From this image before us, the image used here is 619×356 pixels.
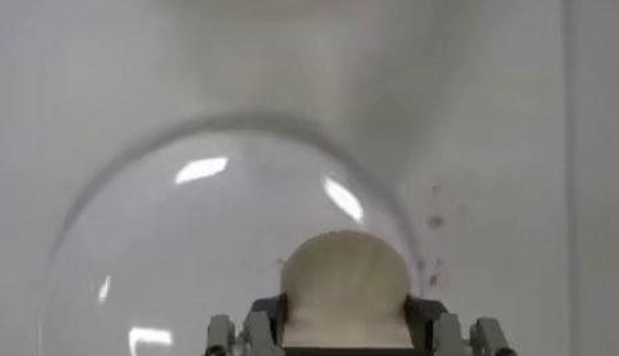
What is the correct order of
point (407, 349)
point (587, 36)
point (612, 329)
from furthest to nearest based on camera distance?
point (587, 36), point (612, 329), point (407, 349)

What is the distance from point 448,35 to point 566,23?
0.439 ft

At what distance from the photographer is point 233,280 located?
38.4cm

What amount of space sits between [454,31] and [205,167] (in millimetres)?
278

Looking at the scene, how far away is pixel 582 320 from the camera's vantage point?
416 mm

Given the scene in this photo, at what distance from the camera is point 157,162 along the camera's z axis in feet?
1.187

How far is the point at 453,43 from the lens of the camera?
439 mm

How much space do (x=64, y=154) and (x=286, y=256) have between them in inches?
8.17

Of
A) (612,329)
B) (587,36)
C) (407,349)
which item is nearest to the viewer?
(407,349)

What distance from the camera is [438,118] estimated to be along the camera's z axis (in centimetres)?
42.9

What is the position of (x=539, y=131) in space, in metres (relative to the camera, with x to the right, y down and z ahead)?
(0.236, -0.047, 0.442)

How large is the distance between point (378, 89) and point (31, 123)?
1.006ft

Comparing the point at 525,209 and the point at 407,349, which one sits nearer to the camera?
the point at 407,349

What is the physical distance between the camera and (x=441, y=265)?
1.361 feet

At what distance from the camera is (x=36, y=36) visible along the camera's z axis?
389 mm

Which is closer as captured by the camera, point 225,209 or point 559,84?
point 225,209

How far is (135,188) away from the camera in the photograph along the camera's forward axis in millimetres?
363

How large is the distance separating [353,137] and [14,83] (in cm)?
29.5

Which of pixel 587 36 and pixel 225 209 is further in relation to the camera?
pixel 587 36

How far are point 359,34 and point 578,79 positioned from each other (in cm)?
23.0

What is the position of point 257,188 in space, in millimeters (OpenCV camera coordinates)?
(-45, 9, 388)

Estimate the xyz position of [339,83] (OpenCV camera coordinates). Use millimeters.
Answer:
(29, -88, 418)

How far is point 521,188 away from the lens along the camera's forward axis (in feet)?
1.423
